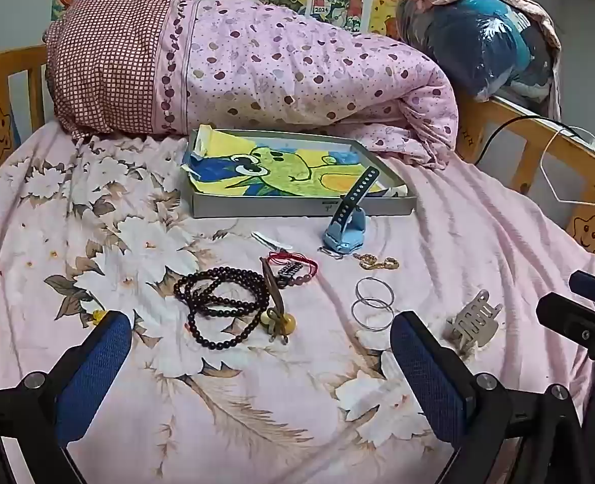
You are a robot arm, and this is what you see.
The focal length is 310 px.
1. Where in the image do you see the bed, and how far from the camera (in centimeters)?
[2, 269], 20.1cm
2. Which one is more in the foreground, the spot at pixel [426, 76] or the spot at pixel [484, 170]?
The spot at pixel [426, 76] is closer to the camera.
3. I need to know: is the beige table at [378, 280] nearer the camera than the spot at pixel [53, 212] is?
I don't see a beige table.
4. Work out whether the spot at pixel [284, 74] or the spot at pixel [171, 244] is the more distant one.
The spot at pixel [284, 74], I'd say.
